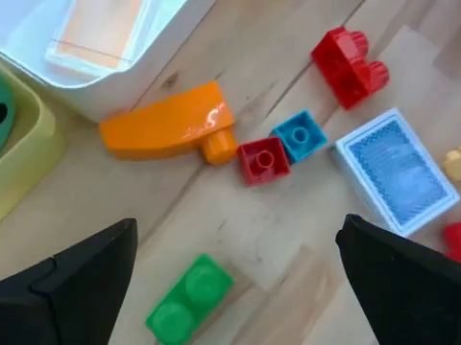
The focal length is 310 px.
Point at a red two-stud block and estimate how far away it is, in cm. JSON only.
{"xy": [355, 78], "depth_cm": 25.0}
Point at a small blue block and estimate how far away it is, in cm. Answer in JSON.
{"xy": [300, 133], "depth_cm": 24.9}
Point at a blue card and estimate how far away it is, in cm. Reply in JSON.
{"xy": [409, 192], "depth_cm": 24.6}
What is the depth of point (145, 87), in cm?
25.5
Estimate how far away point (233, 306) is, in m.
0.23
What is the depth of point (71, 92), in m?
0.19
